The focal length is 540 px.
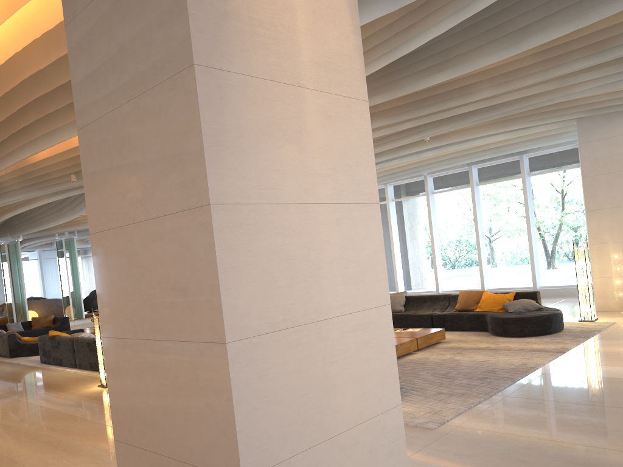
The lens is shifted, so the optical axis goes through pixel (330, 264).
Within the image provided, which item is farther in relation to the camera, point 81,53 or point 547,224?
point 547,224

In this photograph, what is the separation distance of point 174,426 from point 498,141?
11.4 meters

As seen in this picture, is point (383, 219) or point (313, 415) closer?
point (313, 415)

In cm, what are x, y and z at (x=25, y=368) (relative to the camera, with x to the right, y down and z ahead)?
(-612, 209, 1084)

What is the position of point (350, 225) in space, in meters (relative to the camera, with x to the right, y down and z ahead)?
(0.12, -0.23, 3.10)

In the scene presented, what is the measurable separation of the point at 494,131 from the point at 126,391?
871cm

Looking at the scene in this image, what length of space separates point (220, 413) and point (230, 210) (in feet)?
3.07

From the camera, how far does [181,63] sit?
8.04ft

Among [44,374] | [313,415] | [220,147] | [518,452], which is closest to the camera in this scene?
[220,147]

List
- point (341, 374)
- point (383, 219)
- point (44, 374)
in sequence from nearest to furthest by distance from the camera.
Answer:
1. point (341, 374)
2. point (44, 374)
3. point (383, 219)

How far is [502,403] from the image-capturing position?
515 cm

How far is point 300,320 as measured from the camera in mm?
2758

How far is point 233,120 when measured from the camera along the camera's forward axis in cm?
253

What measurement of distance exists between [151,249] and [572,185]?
12.0 m

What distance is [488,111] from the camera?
28.0 feet

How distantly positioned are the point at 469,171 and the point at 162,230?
12516 mm

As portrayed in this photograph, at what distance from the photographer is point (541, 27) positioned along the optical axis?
540 cm

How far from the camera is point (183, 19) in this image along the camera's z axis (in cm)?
241

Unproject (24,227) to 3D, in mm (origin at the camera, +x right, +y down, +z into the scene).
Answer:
(-10400, -1257, 18363)

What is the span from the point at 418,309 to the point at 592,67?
5.23 meters

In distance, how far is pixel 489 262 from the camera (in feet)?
46.7

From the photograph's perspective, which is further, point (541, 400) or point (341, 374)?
point (541, 400)

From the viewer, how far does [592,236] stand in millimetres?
9971
